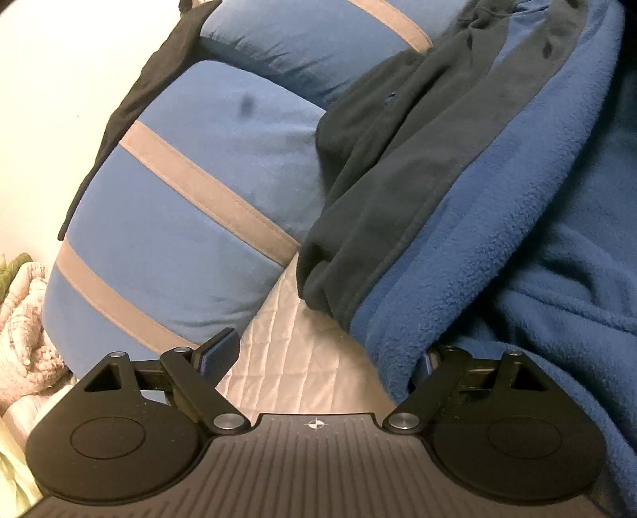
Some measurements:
Q1. For this image, is the camera closer to point <469, 61> or not, when compared with point <213, 439>? Yes or no?
A1. no

Q2. Between point <312, 249> and point <324, 454>, which is further from where the shot was taken? Reply in plain English.
A2. Point <312, 249>, it's more distant.

Q3. Which one is closer up, point <288, 198> or point <128, 76>? Reply in plain English.
A3. Point <288, 198>, it seems.

Q4. Tell me how far into the scene point <264, 134> sits, measured from the camera. Reply in plain English.
A4. Roughly 34.6 cm.

